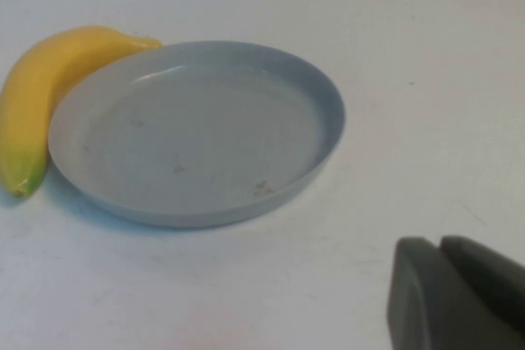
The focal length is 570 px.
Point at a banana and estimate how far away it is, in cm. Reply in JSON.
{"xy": [72, 54], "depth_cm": 40.7}
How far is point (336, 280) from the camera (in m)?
0.279
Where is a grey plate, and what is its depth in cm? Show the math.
Pixel: (194, 133)
Opposite edges: (50, 134), (340, 134)
Size in the image = 340 - 50 = 290 px
Actual size ~ 17.7 cm
Distance = focal length * actual size / size in the image = 570 * 17.7 / 290 = 34.8 cm
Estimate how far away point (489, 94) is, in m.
0.395
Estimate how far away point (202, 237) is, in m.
0.305
